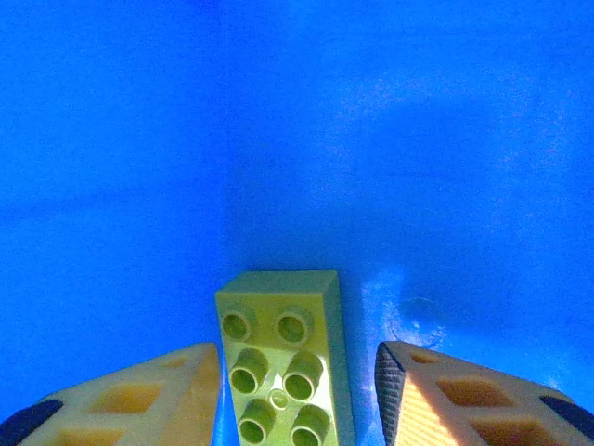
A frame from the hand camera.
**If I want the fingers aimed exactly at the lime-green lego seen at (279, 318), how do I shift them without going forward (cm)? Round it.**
0 centimetres to the left and 1 centimetre up should do it.

